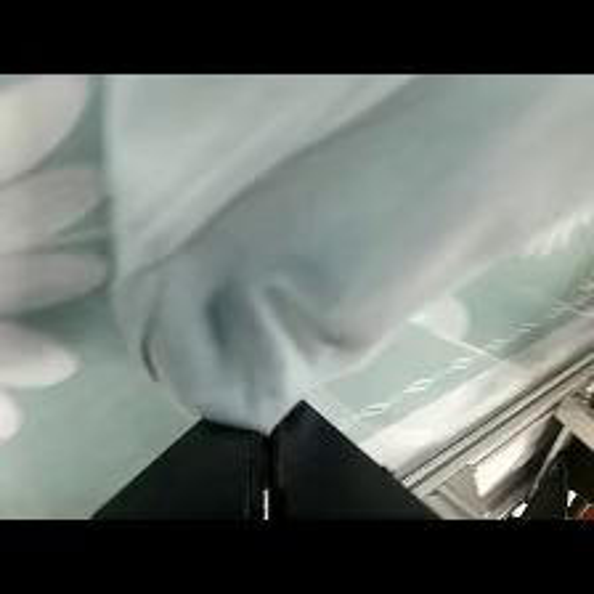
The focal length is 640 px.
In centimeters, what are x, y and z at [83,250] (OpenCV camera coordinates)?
(-4.4, -1.3, 14.6)

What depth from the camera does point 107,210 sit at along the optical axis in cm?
14.5

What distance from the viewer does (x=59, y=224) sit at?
0.139 meters

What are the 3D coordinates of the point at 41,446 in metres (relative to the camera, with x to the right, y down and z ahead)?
(-0.063, 0.037, 0.170)

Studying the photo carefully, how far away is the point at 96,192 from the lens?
0.141 metres

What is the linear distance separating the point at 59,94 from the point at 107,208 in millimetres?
28

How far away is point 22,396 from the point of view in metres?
0.156

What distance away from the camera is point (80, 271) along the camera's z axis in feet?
0.488

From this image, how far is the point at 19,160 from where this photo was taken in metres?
0.126

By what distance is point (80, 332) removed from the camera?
158 mm

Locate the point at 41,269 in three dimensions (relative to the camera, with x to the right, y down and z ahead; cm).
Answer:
(-5.2, -0.8, 14.1)

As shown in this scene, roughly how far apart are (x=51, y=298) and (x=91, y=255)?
0.53 inches

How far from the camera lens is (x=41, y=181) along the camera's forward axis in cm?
13.1

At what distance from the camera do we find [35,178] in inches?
5.11

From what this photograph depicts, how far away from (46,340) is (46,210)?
0.034 metres

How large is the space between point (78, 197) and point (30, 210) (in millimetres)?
11

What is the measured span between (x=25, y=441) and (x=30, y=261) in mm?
53
